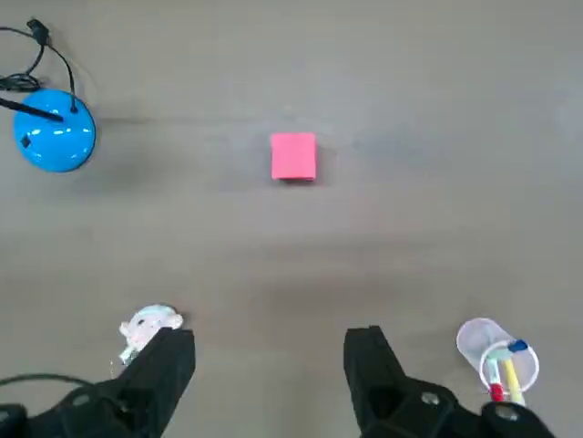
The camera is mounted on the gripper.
Tell me the distance from the camera to point x=536, y=280. Report lengths in m. Return JSON.
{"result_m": 0.616}
Does point x=275, y=108 sit beyond the 0.4 m mark from the camera? Return JSON.
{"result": true}
Is point x=5, y=289 less than 0.3 m from the camera? Return JSON.
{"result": false}
